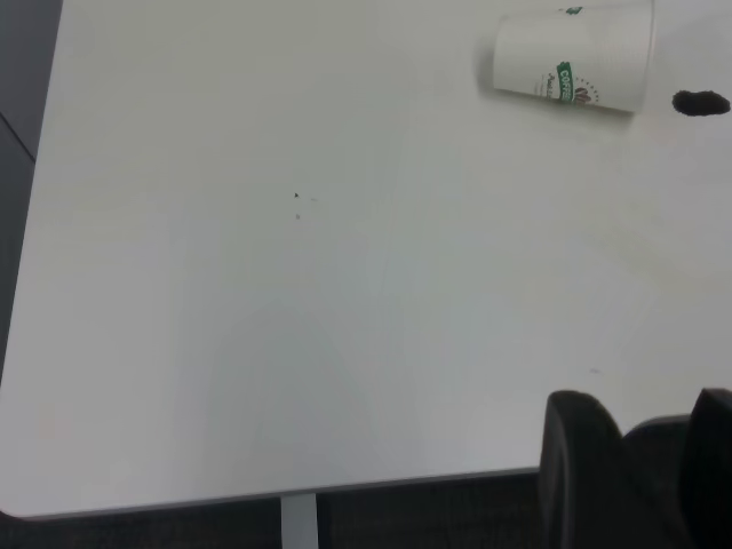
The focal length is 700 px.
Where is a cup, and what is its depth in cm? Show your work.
Position in the image: (572, 57)
Edge pixels: (495, 41), (650, 57)
Span in the image = sqrt((650 - 495)**2 + (57 - 41)**2) = 156 px
True span ~ 11.9 cm
Distance from the camera = focal length * true span / span in the image = 700 * 11.9 / 156 = 53.4 cm
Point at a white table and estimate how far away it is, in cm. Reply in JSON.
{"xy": [286, 342], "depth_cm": 50.9}
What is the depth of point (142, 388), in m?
0.498
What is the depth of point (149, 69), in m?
0.632
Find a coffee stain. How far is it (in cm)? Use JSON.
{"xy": [701, 103], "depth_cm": 58.9}
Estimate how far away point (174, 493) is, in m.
0.465
